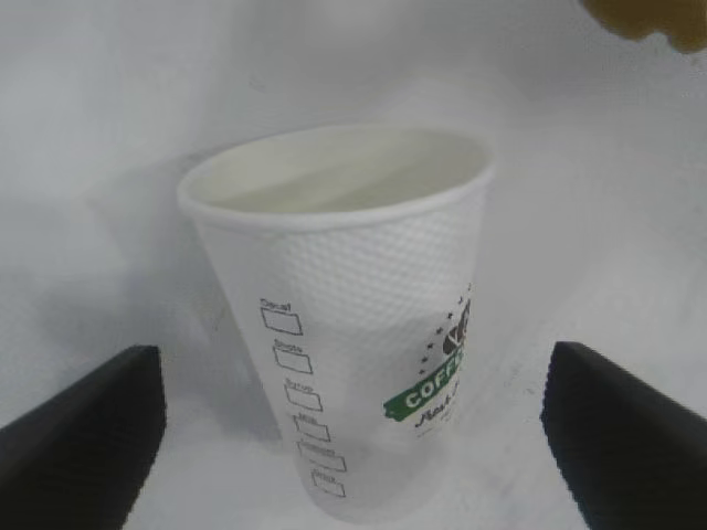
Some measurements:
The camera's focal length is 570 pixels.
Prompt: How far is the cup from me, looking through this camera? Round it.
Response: The depth is 6 inches.

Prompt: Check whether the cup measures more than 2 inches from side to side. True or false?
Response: true

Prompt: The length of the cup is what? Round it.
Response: I make the cup about 4 inches.

